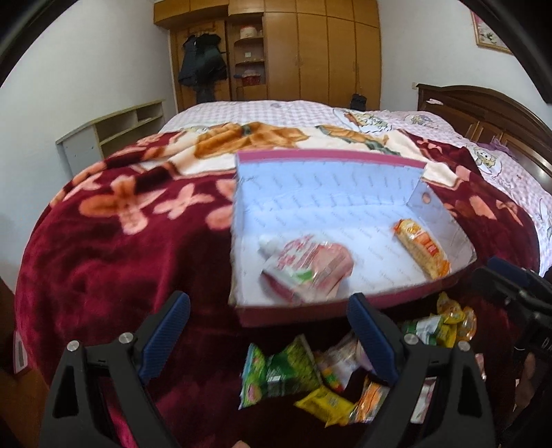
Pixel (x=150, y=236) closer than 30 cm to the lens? yes
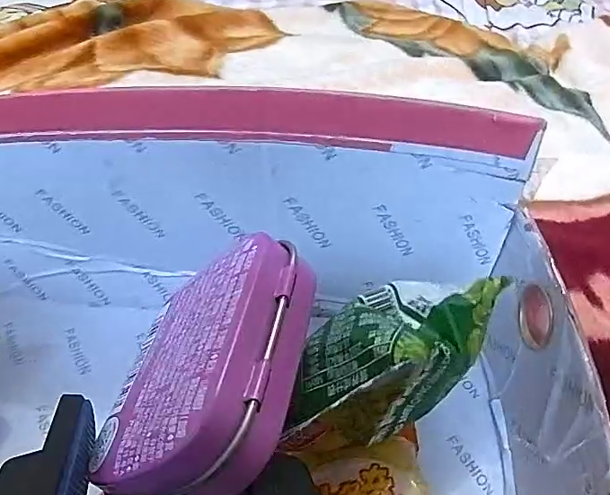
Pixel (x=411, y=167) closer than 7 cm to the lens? no
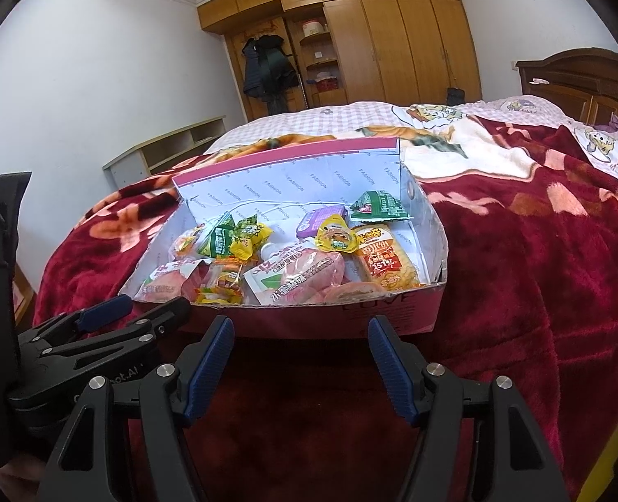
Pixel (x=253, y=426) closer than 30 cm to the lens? yes
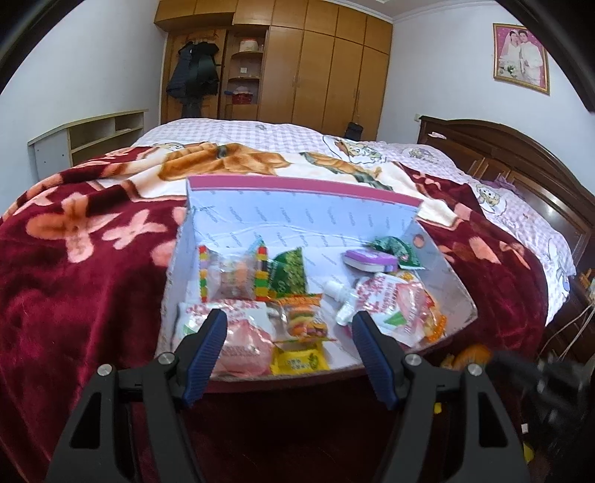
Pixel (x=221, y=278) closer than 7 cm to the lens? no
